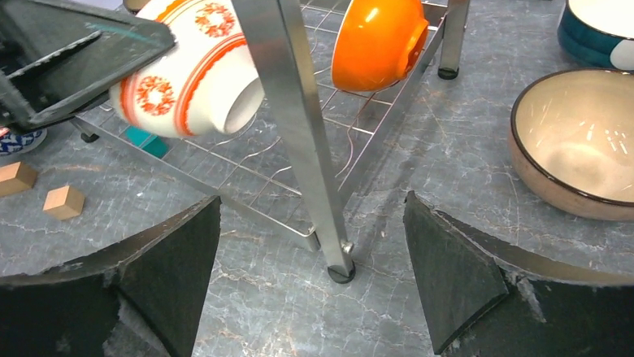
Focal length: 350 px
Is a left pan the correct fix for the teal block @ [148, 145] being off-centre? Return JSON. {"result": "yes"}
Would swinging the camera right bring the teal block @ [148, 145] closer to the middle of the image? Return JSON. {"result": "no"}
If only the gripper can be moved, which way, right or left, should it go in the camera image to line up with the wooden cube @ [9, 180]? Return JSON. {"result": "left"}
